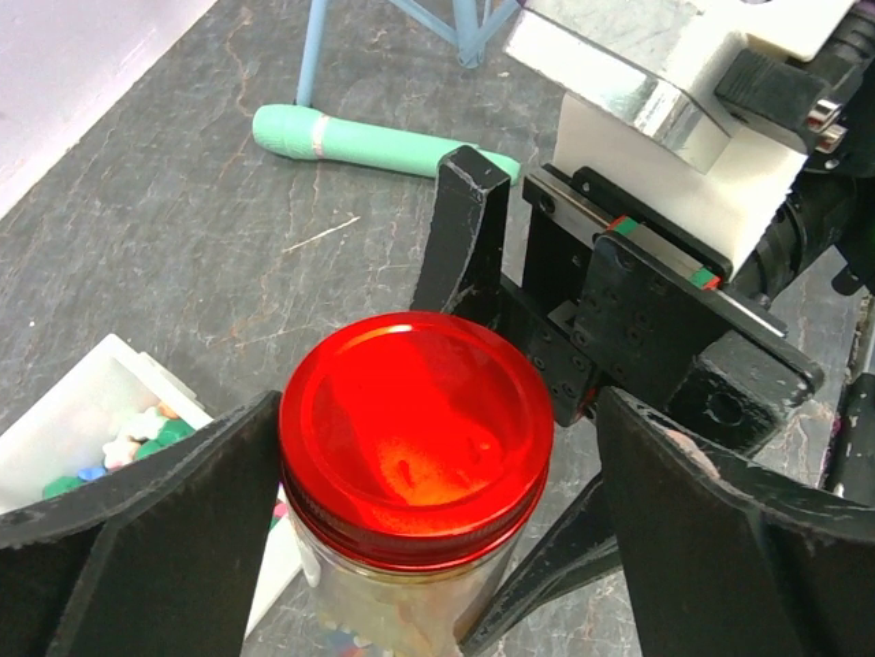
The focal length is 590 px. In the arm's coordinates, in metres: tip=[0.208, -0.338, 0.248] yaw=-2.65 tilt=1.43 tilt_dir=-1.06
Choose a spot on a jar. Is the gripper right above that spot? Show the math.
Jar: at (384, 609)
Where the gripper would land: (440, 404)
Error right in the image ≈ -0.016 m
Error up in the image ≈ -0.046 m
Image right, in the arm's axes = (cos(yaw), sin(yaw)) = (cos(-2.65), sin(-2.65)) = (-0.882, -0.472)
Image up, in the arm's axes = (-sin(yaw), cos(yaw)) = (0.472, -0.882)
Move = error right × image right + error up × image up = -0.016 × (-0.882, -0.472) + (-0.046) × (0.472, -0.882) = (-0.008, 0.048) m
Target = tip + move = (0.208, -0.338) + (-0.008, 0.048) = (0.200, -0.290) m
Length of the move = √((-0.008)² + 0.048²) = 0.049 m
Lined up (within 0.02 m)? 0.049 ≥ 0.02, so no
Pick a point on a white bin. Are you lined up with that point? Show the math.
White bin: at (25, 453)
Where the gripper would land: (440, 404)
Error right in the image ≈ -0.282 m
Error up in the image ≈ 0.060 m, ignoring height (the point only appears below the landing spot because of the viewpoint)
Image right, in the arm's axes = (cos(yaw), sin(yaw)) = (cos(-2.65), sin(-2.65)) = (-0.882, -0.472)
Image up, in the arm's axes = (-sin(yaw), cos(yaw)) = (0.472, -0.882)
Move = error right × image right + error up × image up = -0.282 × (-0.882, -0.472) + 0.060 × (0.472, -0.882) = (0.277, 0.080) m
Target = tip + move = (0.208, -0.338) + (0.277, 0.080) = (0.485, -0.258) m
Length of the move = √(0.277² + 0.080²) = 0.288 m
Lined up (within 0.02 m)? 0.288 ≥ 0.02, so no
